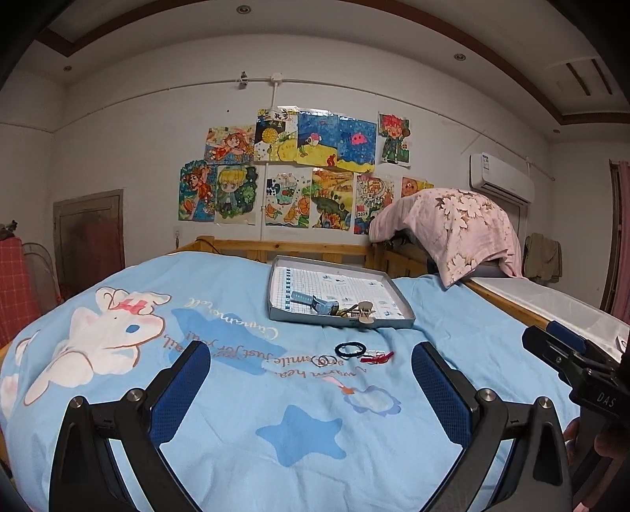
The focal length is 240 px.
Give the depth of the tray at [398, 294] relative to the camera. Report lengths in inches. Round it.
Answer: Roughly 26 inches.
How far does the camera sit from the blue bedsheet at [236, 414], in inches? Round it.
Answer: Roughly 9 inches.
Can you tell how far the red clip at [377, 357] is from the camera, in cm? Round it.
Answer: Roughly 41 centimetres.
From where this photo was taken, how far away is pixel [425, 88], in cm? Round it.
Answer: Roughly 125 centimetres.
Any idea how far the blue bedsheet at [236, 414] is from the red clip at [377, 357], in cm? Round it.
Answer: Roughly 27 centimetres.
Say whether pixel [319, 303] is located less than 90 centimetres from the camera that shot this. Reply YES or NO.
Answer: YES.
